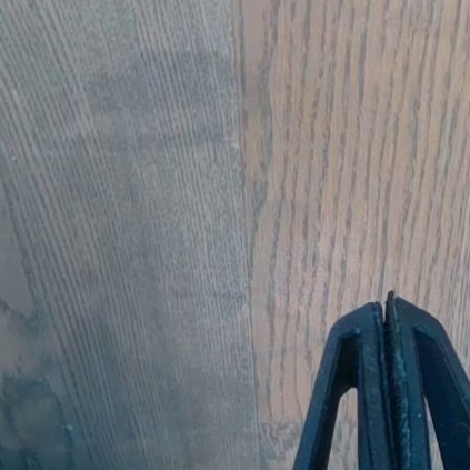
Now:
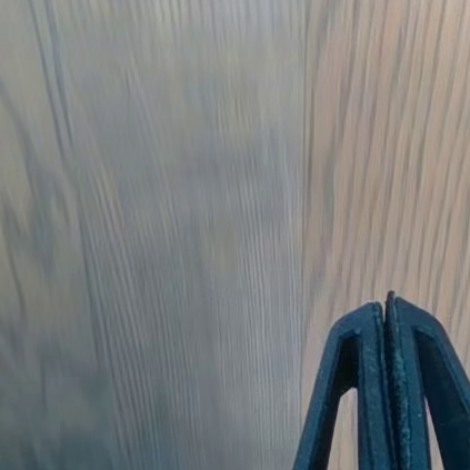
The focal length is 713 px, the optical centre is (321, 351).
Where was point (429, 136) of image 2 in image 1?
[370, 36]
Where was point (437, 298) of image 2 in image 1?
[387, 212]
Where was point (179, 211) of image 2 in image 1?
[103, 133]
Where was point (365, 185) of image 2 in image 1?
[303, 94]
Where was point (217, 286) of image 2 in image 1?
[152, 213]
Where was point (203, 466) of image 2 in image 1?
[156, 400]
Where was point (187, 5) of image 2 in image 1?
out of view
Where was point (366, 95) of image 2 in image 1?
out of view
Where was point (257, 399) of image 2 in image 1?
[206, 329]
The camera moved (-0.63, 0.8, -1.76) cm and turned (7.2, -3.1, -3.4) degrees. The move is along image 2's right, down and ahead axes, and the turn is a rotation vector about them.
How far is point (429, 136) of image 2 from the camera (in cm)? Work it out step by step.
Same point in image 1: (370, 36)
Lens distortion: small
With the camera's turn undone = (370, 36) rotated by (-7.2, 3.1, 3.4) degrees = (421, 141)
Disparity in x = 421 − 429 = -8 px, too small to triangulate
Depth by eye ≈ 37.7 cm
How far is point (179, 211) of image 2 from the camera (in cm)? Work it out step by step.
Same point in image 1: (103, 133)
Lens distortion: small
With the camera's turn undone = (103, 133) rotated by (-7.2, 3.1, 3.4) degrees = (161, 219)
Disparity in x = 161 − 179 = -18 px
Pixels from centre = 161 − 321 = -160 px
Depth = (focal length × move right − pixels from centre × move ahead) / disparity = (713 × (-0.63) − (-160) × (-1.76)) / (-18) = (-449.19 − 281.6) / (-18) = -730.79 / (-18) = 40.6 cm
